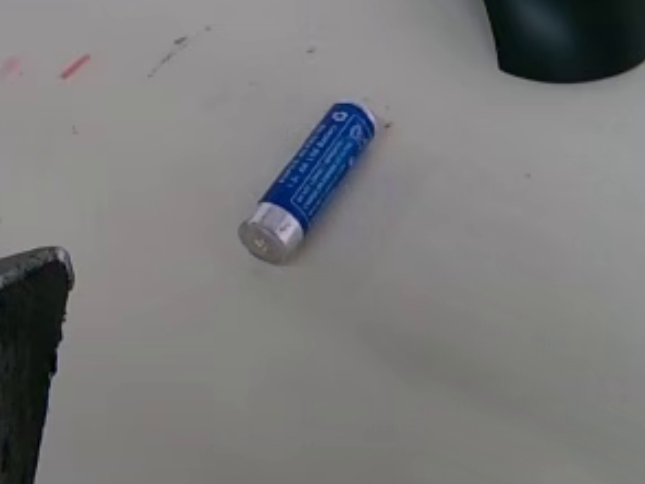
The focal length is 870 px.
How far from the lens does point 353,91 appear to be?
9.65 inches

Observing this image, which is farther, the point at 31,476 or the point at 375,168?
the point at 375,168

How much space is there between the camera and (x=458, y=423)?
0.571 feet

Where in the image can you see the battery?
[307, 181]

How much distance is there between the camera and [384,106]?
24.2cm

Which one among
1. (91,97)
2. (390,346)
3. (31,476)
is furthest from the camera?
(91,97)

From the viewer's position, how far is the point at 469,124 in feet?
0.779

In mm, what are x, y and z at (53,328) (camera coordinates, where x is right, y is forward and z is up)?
(-31, 98, -10)

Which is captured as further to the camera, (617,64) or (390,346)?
(617,64)

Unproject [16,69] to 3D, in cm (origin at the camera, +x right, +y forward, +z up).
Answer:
(-9.2, 24.9, 5.2)

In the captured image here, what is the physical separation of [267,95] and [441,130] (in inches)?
1.98

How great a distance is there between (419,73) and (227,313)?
0.096 metres

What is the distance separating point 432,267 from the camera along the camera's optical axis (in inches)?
8.24

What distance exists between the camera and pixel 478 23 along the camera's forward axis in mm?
263

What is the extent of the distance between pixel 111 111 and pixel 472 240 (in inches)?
4.23

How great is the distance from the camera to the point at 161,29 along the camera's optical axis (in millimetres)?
261

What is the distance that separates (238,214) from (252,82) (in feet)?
0.159

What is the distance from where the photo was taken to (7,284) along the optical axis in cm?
8.2
